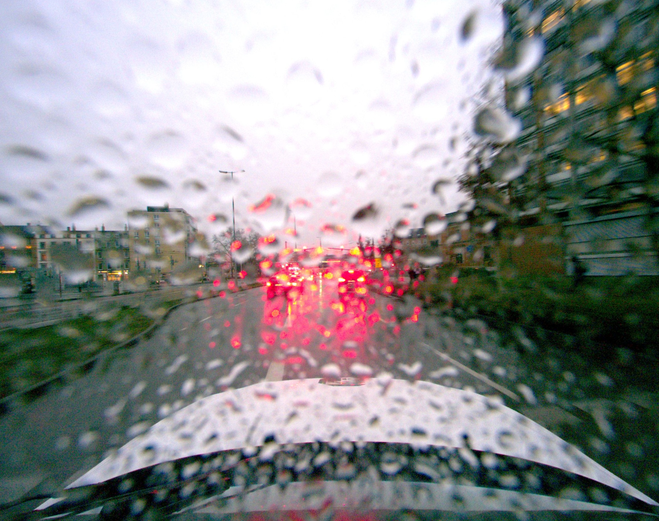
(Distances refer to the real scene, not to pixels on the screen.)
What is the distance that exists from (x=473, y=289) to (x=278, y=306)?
40.9ft

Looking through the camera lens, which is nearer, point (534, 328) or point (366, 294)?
point (534, 328)

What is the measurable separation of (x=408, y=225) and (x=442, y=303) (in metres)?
15.7

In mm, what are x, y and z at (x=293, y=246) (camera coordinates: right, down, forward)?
(-6522, -2405, 51473)

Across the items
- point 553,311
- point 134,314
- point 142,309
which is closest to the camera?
point 553,311

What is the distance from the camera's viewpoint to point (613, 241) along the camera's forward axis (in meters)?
20.7

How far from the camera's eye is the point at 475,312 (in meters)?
8.91

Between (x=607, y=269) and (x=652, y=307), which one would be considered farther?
(x=607, y=269)

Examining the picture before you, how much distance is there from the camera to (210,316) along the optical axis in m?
10.4

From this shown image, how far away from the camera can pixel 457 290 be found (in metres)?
11.0

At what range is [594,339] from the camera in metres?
5.26

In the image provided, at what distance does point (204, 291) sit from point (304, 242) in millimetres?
29281

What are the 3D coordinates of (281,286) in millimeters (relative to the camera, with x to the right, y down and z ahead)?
(-3252, 1779, 19009)

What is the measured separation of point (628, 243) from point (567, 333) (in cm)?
2222

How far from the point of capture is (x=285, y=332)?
7235mm

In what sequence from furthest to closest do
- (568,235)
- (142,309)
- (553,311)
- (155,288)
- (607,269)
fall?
(155,288) > (568,235) > (607,269) > (142,309) > (553,311)

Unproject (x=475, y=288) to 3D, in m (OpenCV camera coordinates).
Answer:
(5.54, 1.05, 10.37)

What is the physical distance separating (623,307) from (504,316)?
3.04 metres

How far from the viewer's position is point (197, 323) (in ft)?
29.6

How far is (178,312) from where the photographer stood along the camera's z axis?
1182 cm

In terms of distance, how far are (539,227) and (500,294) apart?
21665 millimetres

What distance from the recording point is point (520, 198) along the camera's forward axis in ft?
27.0
